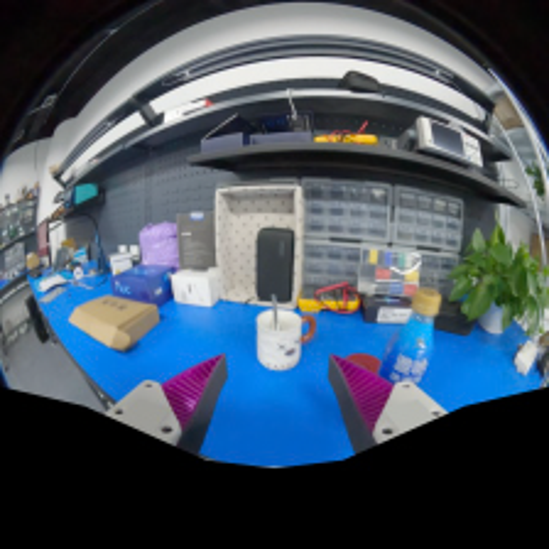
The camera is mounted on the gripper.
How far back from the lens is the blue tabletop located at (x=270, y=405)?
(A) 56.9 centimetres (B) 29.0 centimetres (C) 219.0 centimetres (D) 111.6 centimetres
B
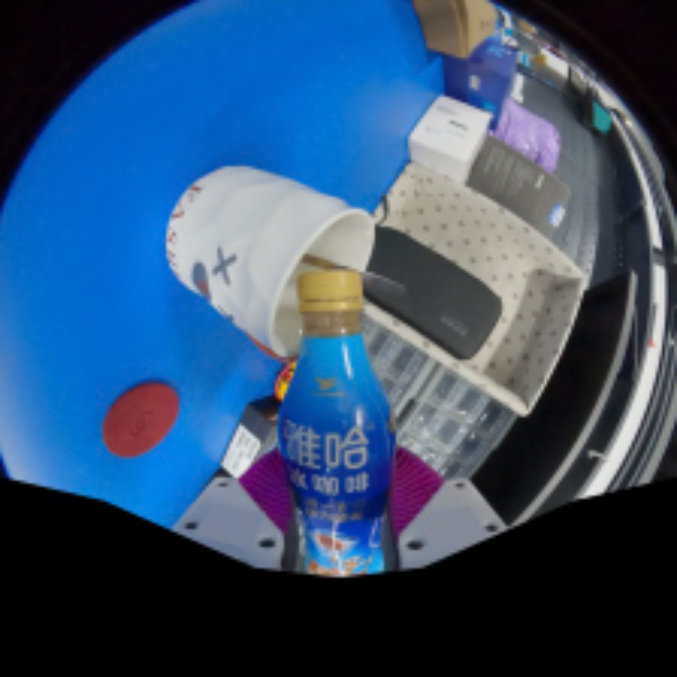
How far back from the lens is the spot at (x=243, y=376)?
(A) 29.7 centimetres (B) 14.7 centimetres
A
